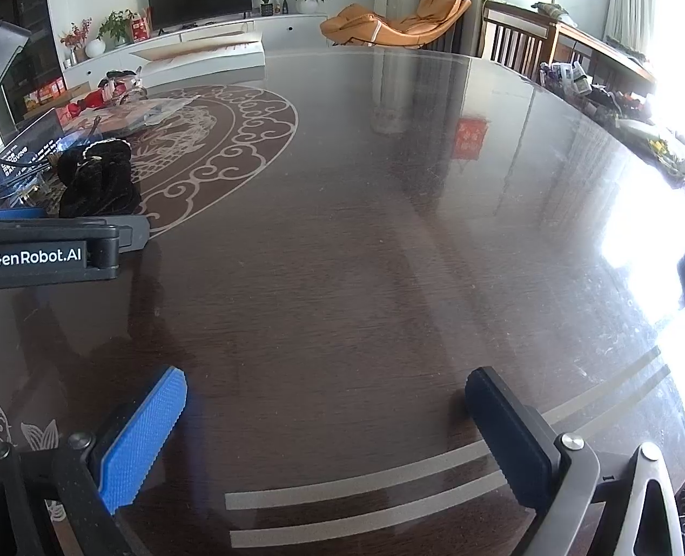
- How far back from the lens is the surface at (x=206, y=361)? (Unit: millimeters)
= 120
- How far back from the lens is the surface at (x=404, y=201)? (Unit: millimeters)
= 192
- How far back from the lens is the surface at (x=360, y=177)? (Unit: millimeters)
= 206
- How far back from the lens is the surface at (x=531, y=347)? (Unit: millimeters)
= 130
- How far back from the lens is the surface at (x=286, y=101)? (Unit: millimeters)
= 299
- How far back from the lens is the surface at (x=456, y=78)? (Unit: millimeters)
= 412
